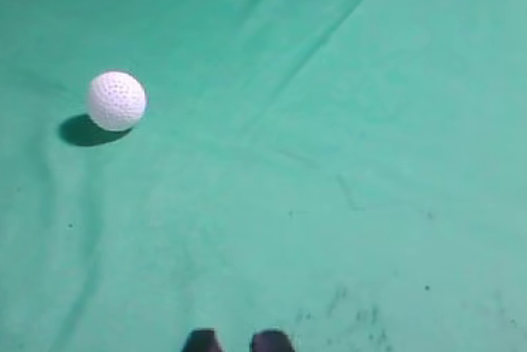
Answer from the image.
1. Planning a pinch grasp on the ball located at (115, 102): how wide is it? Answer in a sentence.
The width of the ball located at (115, 102) is 1.5 inches.
